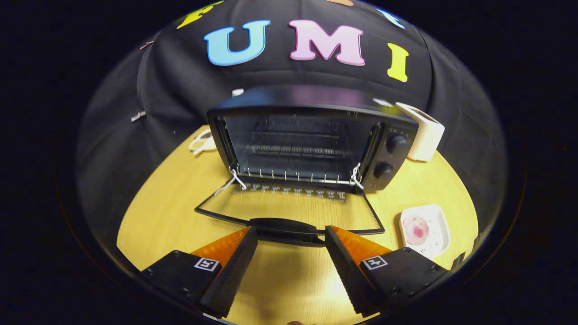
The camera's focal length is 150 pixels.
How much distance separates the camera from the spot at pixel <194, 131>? approx. 67.4 cm
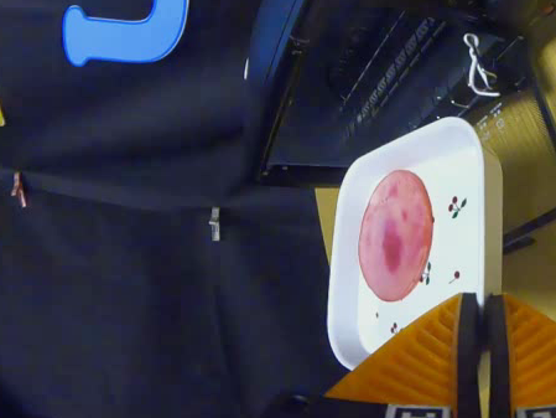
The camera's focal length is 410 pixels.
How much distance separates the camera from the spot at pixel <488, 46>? approx. 23.9 cm
